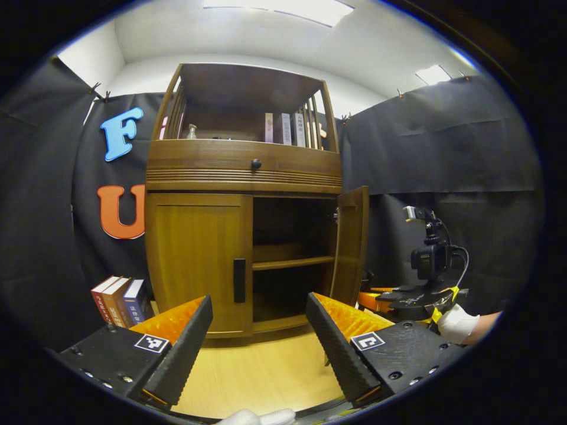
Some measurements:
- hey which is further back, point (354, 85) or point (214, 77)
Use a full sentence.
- In terms of distance to the camera, between point (354, 85) and point (214, 77) the larger belongs to point (354, 85).
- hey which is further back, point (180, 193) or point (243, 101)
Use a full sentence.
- In terms of distance to the camera, between point (180, 193) and point (243, 101) the larger belongs to point (243, 101).
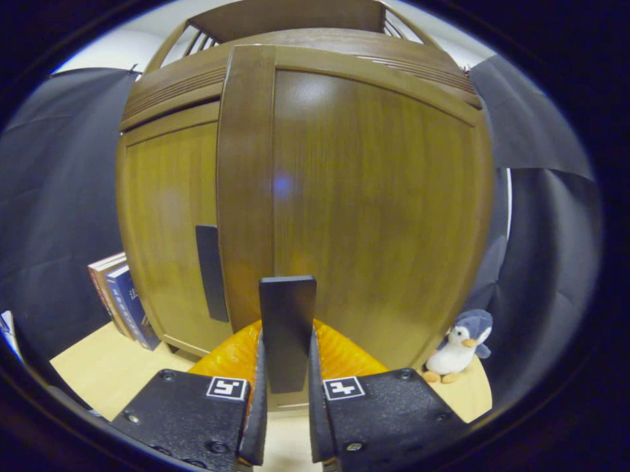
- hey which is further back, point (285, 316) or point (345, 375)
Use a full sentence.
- In terms of distance to the camera, between point (285, 316) and point (345, 375) the larger belongs to point (285, 316).
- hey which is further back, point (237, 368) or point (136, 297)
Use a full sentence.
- In terms of distance to the camera, between point (237, 368) and point (136, 297) the larger belongs to point (136, 297).
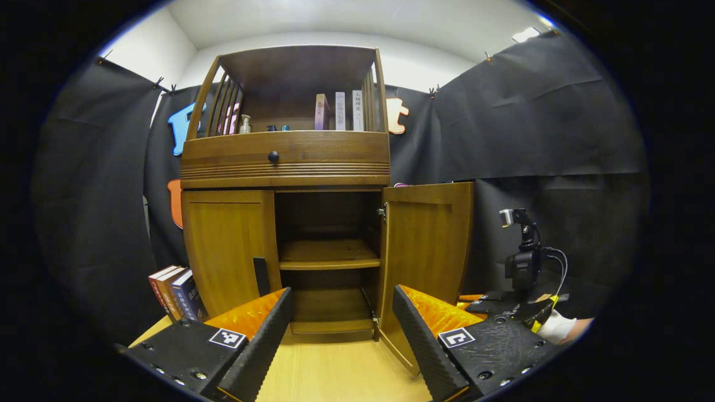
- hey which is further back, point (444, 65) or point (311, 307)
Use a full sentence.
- In terms of distance to the camera, between point (444, 65) and point (311, 307) the larger belongs to point (444, 65).
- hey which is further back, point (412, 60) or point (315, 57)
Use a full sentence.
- In terms of distance to the camera, between point (412, 60) and point (315, 57) the larger belongs to point (412, 60).
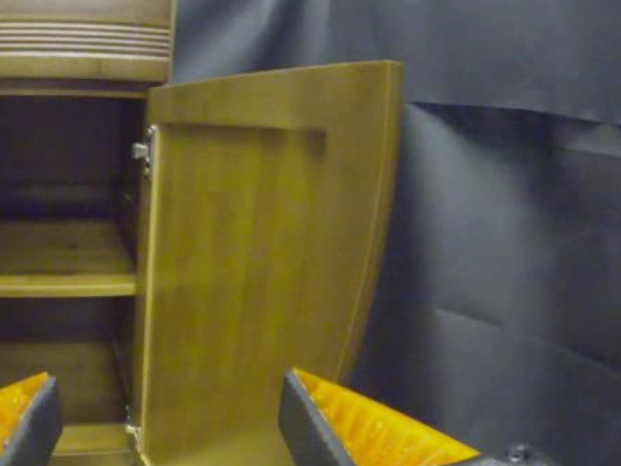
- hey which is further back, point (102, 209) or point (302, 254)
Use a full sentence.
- In terms of distance to the camera, between point (102, 209) and point (302, 254) the larger belongs to point (102, 209).
